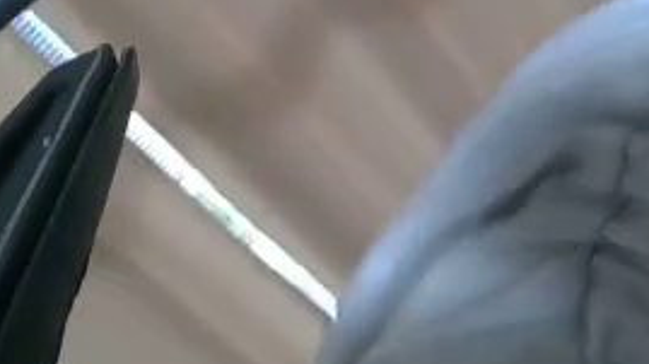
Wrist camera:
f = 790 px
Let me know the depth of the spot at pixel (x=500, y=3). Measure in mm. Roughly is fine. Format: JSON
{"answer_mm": 748}
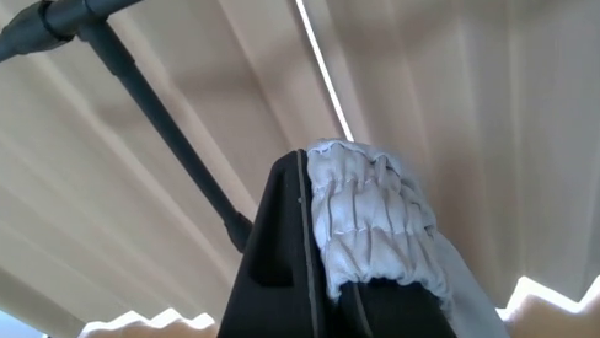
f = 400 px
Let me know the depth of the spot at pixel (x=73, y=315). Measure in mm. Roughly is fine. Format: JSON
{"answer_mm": 1465}
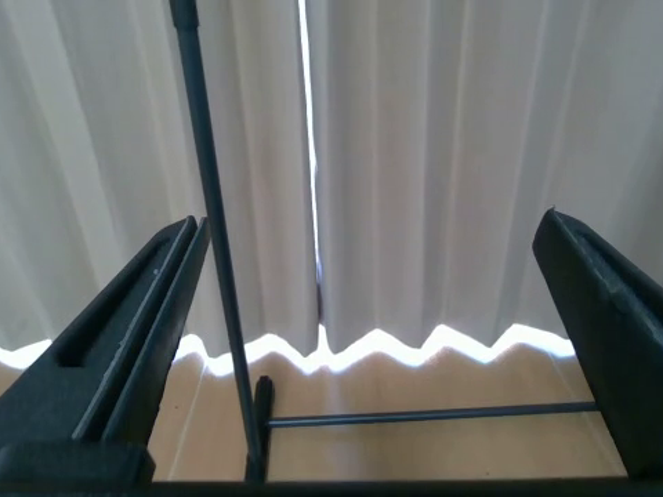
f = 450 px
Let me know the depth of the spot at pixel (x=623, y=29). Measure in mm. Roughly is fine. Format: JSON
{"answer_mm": 719}
